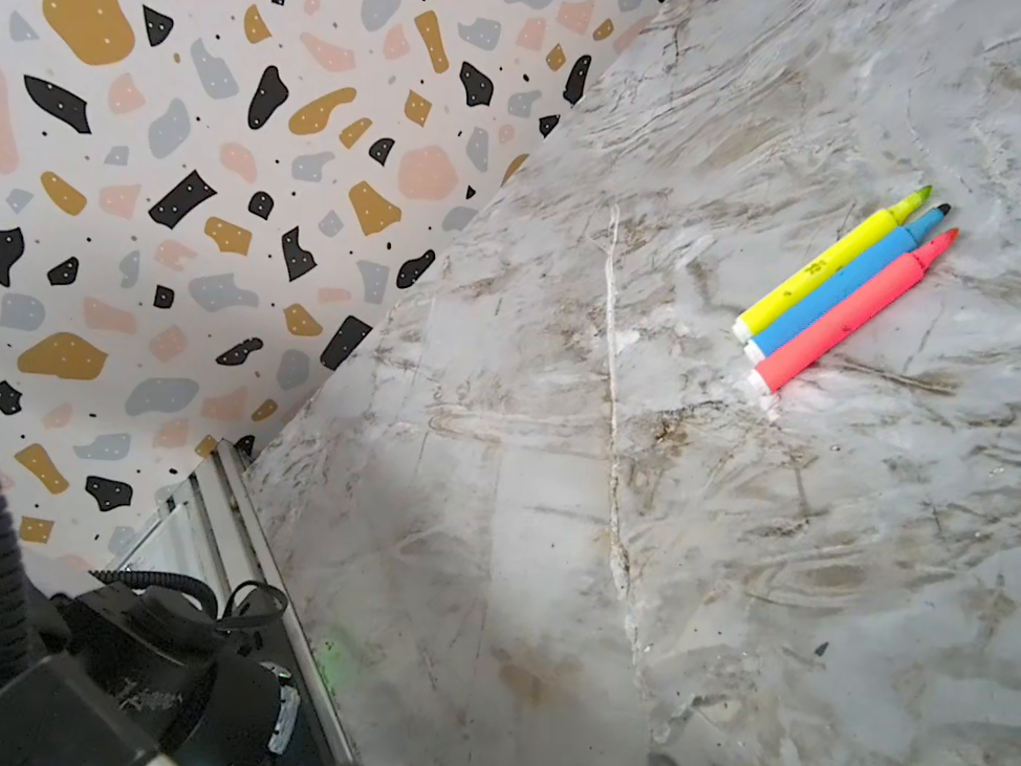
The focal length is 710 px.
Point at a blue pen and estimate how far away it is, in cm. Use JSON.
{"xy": [908, 234], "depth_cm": 36.5}
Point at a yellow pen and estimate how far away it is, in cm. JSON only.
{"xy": [845, 252], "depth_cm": 37.9}
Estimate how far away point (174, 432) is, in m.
0.66
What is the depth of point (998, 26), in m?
0.43
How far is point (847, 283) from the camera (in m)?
0.37
